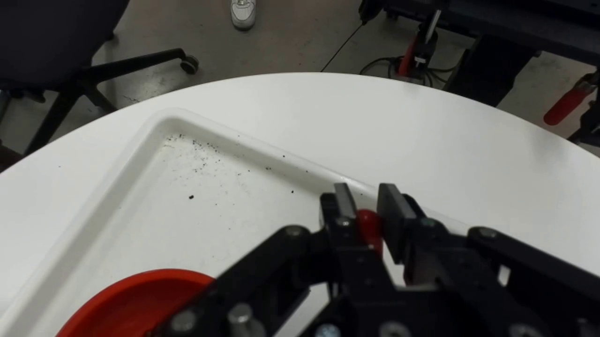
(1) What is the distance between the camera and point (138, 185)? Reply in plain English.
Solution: 34.3 centimeters, roughly.
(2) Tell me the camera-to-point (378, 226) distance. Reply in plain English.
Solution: Maybe 15.8 centimeters.
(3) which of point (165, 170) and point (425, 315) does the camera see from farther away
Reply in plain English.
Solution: It would be point (165, 170).
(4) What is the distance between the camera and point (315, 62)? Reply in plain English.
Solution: Looks like 137.1 centimeters.
